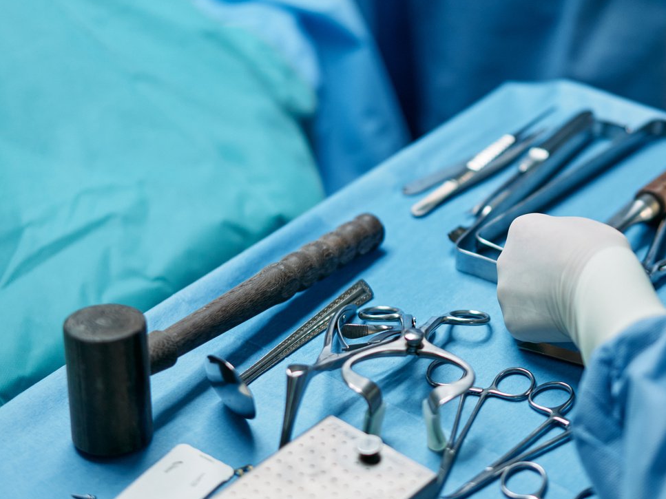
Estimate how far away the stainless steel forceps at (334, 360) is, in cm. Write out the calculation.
Edges: (281, 427), (400, 314)
Real span across the line of sight ≈ 14.0 cm
Apparent span = sqrt((400 - 281)^2 + (427 - 314)^2) = 164 px
Focal length ≈ 940 px
Distance = focal length * real span / apparent span = 940 * 14.0 / 164 = 80.2 cm
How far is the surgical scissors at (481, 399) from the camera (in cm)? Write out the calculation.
Edges: (437, 363), (438, 478)
Real span across the line of sight ≈ 10.2 cm
Apparent span = sqrt((438 - 437)^2 + (478 - 363)^2) = 115 px
Distance = focal length * real span / apparent span = 940 * 10.2 / 115 = 83.4 cm
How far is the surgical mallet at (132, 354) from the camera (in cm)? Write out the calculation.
Edges: (65, 351), (381, 242)
Real span across the line of sight ≈ 26.7 cm
Apparent span = sqrt((381 - 65)^2 + (351 - 242)^2) = 334 px
Distance = focal length * real span / apparent span = 940 * 26.7 / 334 = 75.1 cm
